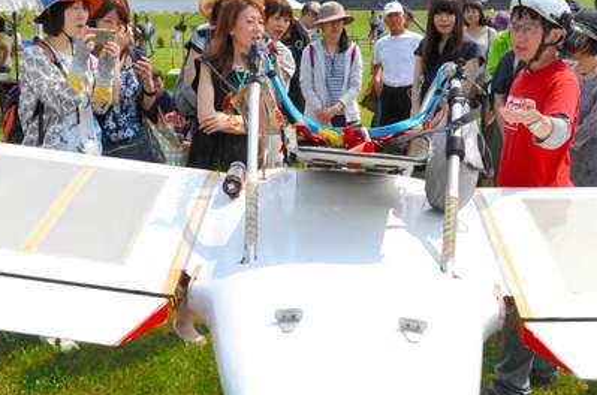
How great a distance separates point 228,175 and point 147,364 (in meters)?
1.95

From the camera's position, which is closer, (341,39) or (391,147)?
(391,147)

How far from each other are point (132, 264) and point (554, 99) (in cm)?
216

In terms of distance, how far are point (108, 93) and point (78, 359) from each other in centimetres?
177

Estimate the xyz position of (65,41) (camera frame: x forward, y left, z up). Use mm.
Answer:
(4917, 1480, 993)

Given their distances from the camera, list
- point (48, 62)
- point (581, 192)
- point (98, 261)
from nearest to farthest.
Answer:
point (98, 261) → point (581, 192) → point (48, 62)

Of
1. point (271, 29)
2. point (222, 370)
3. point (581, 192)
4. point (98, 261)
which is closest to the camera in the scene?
point (222, 370)

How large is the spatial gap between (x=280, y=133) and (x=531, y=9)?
4.60ft

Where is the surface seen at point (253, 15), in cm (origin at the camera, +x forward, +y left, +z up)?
(481, 28, 113)

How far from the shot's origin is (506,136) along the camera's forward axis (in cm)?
429

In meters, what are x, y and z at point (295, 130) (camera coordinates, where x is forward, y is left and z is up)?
(3.38, 0.01, 0.29)

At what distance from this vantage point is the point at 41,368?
5.11 m

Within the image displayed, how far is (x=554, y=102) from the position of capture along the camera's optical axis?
3745 millimetres

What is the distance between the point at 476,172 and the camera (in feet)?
11.0

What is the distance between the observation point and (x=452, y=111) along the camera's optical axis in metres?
3.26

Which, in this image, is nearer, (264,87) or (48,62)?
(264,87)

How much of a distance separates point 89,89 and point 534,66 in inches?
106

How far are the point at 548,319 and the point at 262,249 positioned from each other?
43.0 inches

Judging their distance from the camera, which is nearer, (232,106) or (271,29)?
(232,106)

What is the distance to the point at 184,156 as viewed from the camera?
5845mm

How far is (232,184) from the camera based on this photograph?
12.0ft

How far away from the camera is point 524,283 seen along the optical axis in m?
2.96

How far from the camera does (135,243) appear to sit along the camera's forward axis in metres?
3.20
